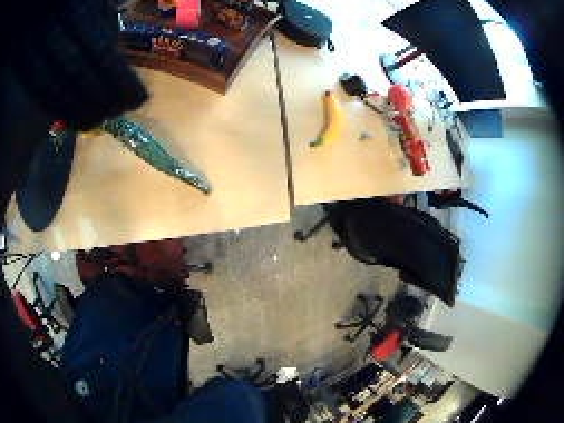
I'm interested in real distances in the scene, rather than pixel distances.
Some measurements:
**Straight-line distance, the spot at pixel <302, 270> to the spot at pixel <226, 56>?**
Around 1256 mm

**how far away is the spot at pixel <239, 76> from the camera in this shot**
Around 322 mm

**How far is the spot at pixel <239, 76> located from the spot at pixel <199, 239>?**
Around 832 mm

